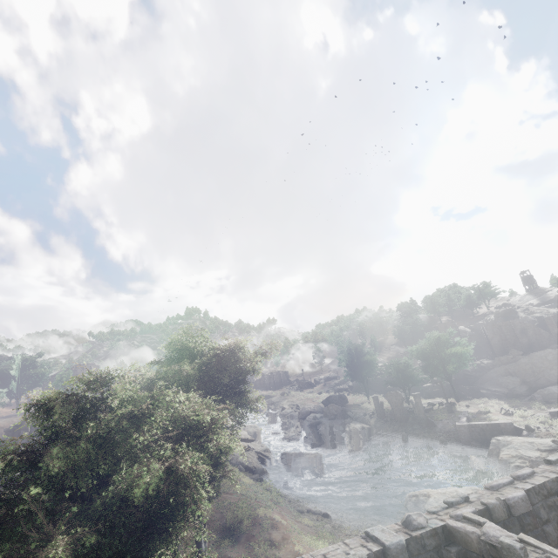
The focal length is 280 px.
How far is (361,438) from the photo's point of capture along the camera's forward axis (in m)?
44.7

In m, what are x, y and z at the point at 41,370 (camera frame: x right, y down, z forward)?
(-54.18, 20.78, 63.62)

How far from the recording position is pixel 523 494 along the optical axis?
6.86 meters

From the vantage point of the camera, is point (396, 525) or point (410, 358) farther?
point (410, 358)

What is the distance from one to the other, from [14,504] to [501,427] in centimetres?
4421

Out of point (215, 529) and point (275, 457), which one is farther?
point (275, 457)

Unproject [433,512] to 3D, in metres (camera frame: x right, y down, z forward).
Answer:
(3.74, 5.64, 6.75)

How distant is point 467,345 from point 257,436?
42.0 meters

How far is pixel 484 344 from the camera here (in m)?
73.2

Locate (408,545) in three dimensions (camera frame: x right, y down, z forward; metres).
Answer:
(2.70, 5.56, 5.83)

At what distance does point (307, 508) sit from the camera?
81.1 ft

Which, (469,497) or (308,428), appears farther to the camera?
(308,428)

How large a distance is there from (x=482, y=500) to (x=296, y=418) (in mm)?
58297

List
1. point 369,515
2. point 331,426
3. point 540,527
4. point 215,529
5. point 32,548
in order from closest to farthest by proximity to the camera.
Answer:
1. point 32,548
2. point 540,527
3. point 215,529
4. point 369,515
5. point 331,426

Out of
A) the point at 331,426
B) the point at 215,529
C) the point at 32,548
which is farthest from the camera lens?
the point at 331,426

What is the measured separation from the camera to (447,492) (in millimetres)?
24922

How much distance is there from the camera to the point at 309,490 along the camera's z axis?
3056 cm

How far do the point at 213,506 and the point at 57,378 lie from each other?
48.0 m

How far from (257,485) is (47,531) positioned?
2366 cm

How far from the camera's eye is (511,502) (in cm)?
672

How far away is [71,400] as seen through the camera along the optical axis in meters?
8.66

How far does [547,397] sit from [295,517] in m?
48.0

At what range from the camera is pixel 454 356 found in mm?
52562
